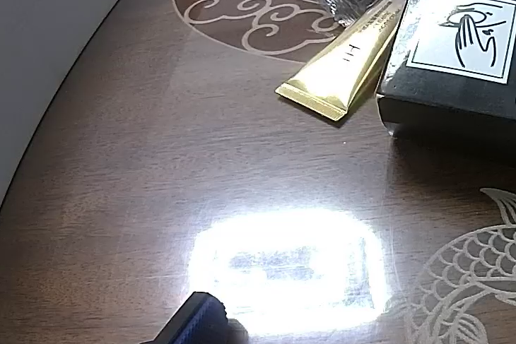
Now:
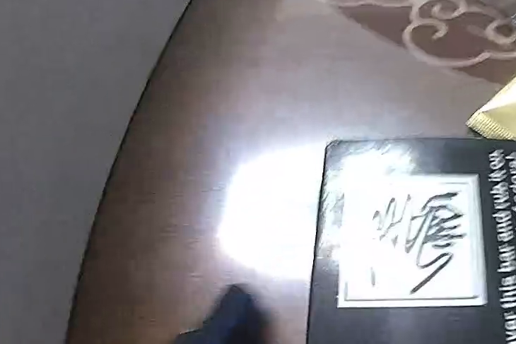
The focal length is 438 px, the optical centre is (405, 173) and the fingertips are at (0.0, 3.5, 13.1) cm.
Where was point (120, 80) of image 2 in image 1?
[19, 100]
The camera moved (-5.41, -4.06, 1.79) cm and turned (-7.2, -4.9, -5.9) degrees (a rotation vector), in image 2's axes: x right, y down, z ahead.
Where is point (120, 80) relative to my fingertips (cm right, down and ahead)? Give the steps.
Match in image 1: (19, 100)
Lens distortion: too large to triangulate
Depth ≈ 14.7 cm
Right of the camera ≈ -11.5 cm
Down from the camera ≈ -3.8 cm
From the fingertips = (right, down, depth) - fingertips = (-11.5, -3.8, 14.7) - (0.0, 3.5, 13.1) = (-11.5, -7.3, 1.6) cm
Between the fingers? no
